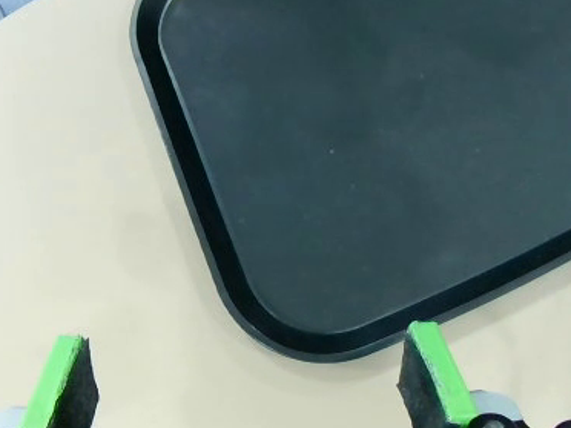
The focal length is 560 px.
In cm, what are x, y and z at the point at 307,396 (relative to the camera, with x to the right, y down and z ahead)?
(1.2, 9.5, 28.0)

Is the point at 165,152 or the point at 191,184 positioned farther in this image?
the point at 165,152

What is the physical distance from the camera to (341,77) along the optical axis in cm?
30.4

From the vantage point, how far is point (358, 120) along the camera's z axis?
0.298 meters

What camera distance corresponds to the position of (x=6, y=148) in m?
0.334

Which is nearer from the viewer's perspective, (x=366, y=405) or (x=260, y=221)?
(x=366, y=405)

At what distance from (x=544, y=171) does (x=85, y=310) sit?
0.269 m

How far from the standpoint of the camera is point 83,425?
0.387 feet

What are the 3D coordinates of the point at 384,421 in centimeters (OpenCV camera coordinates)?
(5.2, 10.7, 27.2)

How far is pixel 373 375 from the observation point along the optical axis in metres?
0.277

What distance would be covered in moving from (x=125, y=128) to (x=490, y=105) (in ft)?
0.697

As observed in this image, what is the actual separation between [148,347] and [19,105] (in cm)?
18.4

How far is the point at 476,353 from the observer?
0.271 meters

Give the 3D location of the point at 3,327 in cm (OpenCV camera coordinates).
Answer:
(-17.5, 7.3, 31.2)

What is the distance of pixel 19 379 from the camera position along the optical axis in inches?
11.99

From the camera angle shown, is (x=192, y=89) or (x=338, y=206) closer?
(x=338, y=206)

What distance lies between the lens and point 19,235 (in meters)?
0.321

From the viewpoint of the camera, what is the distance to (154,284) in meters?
0.303

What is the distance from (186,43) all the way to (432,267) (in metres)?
0.193

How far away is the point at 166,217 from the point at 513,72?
0.699 feet

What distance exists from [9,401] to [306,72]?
10.60 inches
